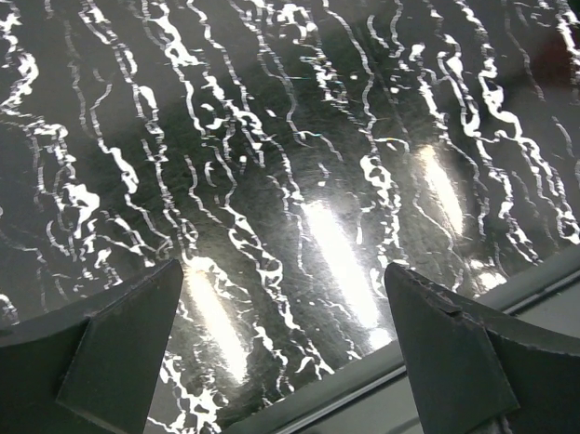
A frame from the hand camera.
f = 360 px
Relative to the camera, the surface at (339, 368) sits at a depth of 0.404 meters.
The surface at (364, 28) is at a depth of 0.412 meters.
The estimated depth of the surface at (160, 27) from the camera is 0.392 meters.
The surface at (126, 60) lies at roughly 0.388 meters from the camera.
